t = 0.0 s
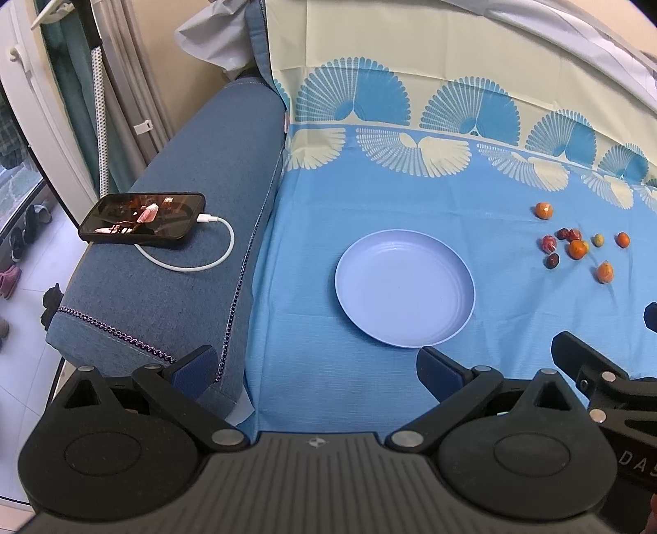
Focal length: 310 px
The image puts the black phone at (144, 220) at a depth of 301 mm.
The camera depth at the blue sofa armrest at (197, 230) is 323 mm.
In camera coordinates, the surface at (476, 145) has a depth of 638 mm.
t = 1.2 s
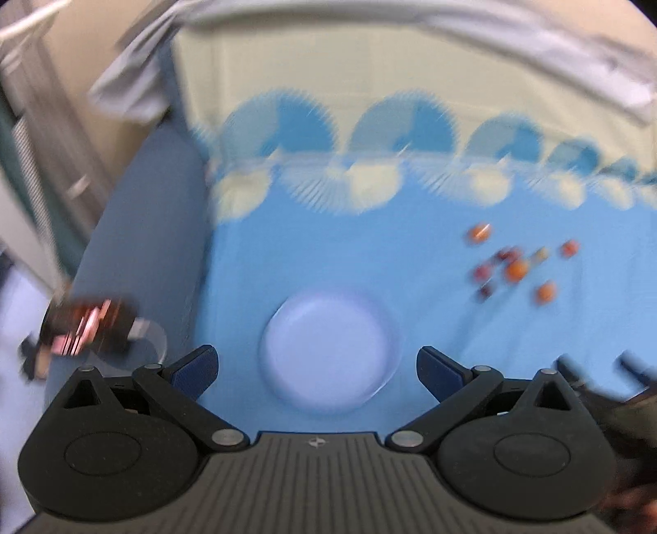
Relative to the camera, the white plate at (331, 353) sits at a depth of 457 mm.
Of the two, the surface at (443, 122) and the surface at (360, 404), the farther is the surface at (443, 122).
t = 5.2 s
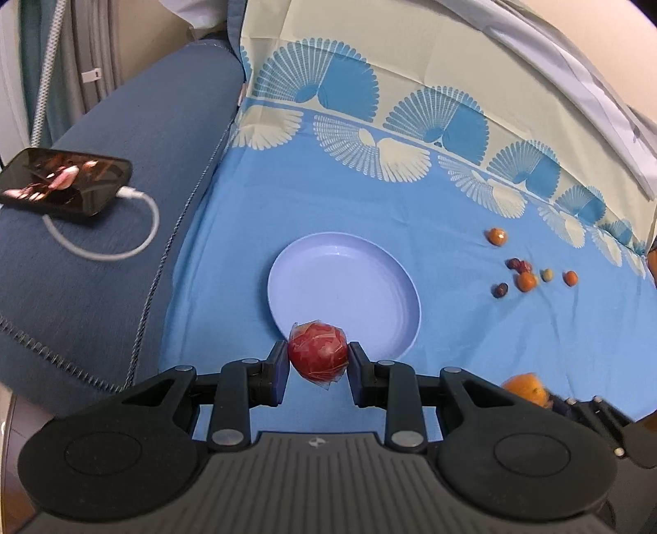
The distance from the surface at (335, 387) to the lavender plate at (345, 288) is 134 mm.
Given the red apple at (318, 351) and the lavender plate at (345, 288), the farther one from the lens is the lavender plate.
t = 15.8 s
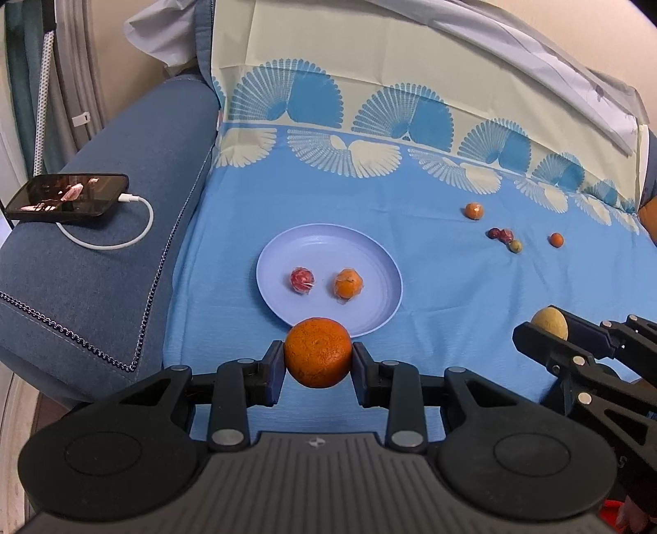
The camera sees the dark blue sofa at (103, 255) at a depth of 244 mm.
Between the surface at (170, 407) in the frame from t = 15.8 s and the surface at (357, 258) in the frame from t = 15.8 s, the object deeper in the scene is the surface at (357, 258) in the frame from t = 15.8 s.
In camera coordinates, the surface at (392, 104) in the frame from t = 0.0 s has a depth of 616 mm.
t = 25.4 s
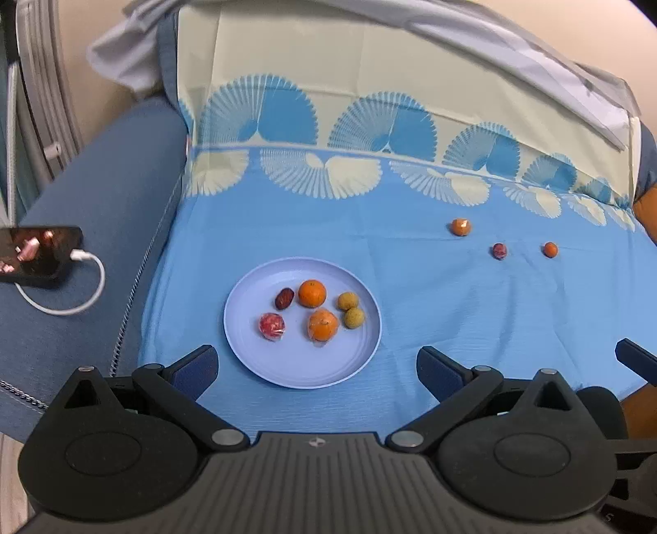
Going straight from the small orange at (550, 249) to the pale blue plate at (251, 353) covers 647 mm.
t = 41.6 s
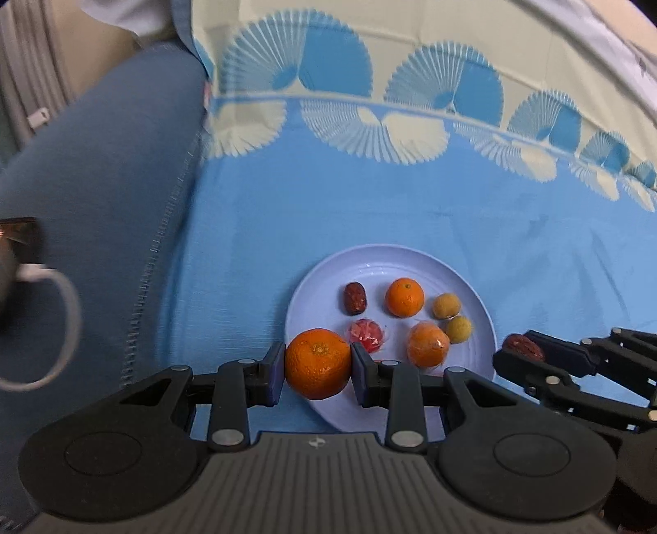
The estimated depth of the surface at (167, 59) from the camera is 350 mm.
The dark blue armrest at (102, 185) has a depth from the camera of 195 mm.
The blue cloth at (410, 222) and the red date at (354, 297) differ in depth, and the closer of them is the red date.
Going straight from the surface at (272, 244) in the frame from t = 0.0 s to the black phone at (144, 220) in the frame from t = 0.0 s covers 221 mm.
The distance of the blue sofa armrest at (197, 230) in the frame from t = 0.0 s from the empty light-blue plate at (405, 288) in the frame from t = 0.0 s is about 288 mm.
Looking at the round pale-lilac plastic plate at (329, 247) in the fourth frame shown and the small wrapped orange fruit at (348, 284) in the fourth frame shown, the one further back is the round pale-lilac plastic plate.
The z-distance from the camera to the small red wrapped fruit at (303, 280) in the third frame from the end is 396 mm.
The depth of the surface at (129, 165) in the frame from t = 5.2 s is 229 mm.
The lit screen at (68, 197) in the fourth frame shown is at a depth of 238 mm.
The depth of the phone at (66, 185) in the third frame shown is 192 mm.
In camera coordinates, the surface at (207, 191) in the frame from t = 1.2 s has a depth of 610 mm.
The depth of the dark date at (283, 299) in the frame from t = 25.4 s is 402 mm.
